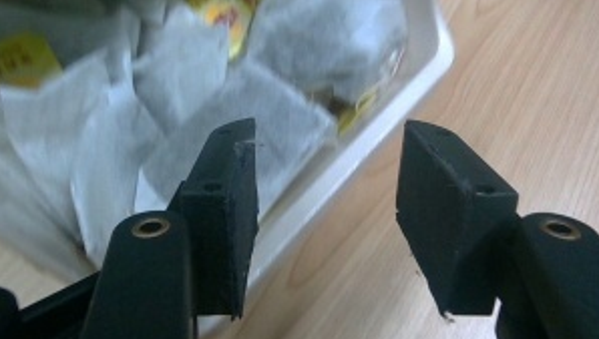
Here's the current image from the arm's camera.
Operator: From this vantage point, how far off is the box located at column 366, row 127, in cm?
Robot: 13.2cm
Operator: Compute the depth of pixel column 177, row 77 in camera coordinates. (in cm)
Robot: 14.4cm
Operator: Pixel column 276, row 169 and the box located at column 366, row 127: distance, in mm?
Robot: 33mm
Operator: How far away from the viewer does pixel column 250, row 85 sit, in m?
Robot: 0.139m
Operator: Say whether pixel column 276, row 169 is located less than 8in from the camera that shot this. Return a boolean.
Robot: True
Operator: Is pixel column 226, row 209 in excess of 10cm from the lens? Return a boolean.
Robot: False
